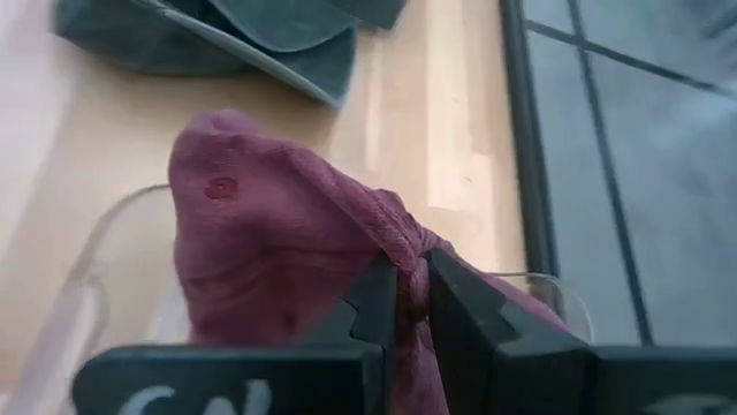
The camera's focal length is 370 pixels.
The range from the camera to point (329,106) is 33.0 cm.
The range from the camera to point (306,19) is 31.1 cm.
The range from the camera to point (114,276) is 23.8 cm.
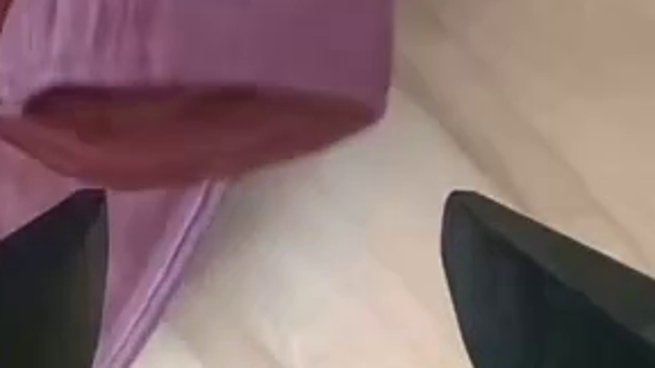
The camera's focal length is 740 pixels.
The range from the camera to point (583,223) is 16.1 cm.
The range from the camera to point (35,230) is 8.1 cm.
The range from the camera to point (155,51) is 10.8 cm.
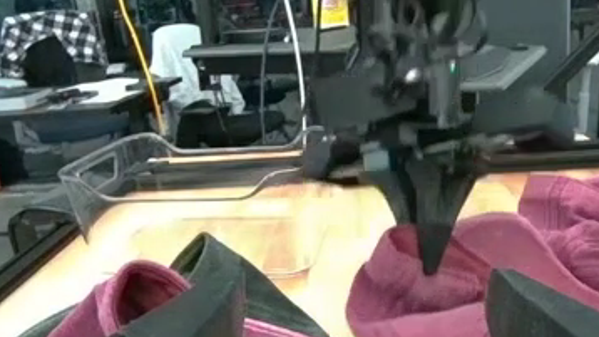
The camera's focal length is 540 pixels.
The range from the camera to point (522,20) is 233.3 cm.
The range from the camera to point (440,150) is 34.4 cm.
The range from the camera to point (586,129) is 88.2 cm.
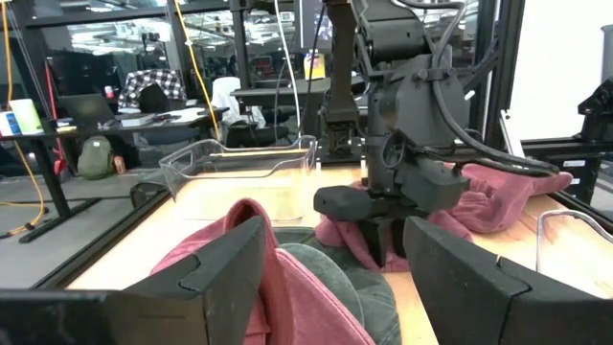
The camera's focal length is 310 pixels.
The range from the camera to point (264,249) is 9.5 cm.
The range from the camera to point (454,329) is 7.8 cm.
The range from the camera to point (42,157) is 280.0 cm.
